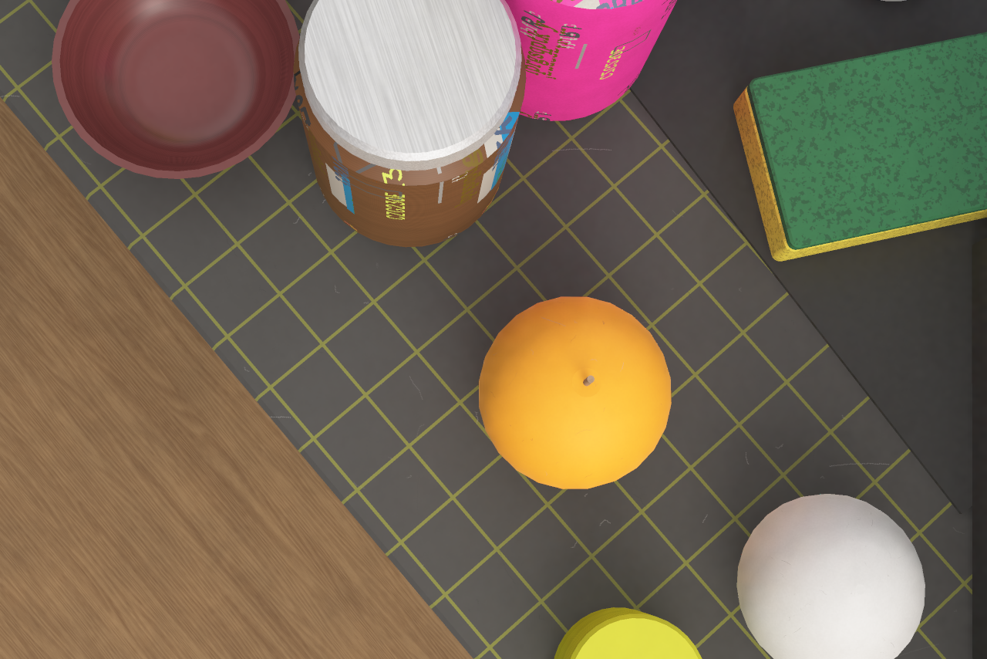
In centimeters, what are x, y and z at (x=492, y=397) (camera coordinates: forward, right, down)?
(46.9, 0.0, 2.4)

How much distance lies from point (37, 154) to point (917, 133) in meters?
0.879

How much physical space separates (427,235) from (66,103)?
0.476 ft

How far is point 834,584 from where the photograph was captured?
0.449m

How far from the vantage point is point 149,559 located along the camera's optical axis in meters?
1.128

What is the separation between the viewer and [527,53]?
0.464 meters

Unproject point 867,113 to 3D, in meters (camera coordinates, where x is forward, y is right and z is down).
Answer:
(0.513, 0.146, -0.084)

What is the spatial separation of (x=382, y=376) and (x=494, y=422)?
65mm

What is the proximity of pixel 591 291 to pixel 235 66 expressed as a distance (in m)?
0.169

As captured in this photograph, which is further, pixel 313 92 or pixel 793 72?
pixel 793 72

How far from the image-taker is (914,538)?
520 millimetres

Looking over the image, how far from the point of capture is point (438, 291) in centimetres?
52.3

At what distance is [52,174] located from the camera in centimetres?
117.3

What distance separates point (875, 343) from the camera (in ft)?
1.736

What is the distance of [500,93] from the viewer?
41.3cm

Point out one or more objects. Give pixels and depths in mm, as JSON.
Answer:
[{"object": "ball", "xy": [830, 581], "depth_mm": 450}, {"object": "bowl", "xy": [175, 80], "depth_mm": 524}]

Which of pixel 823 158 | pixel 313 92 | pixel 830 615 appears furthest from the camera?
pixel 823 158

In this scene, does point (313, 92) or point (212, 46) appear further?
point (212, 46)
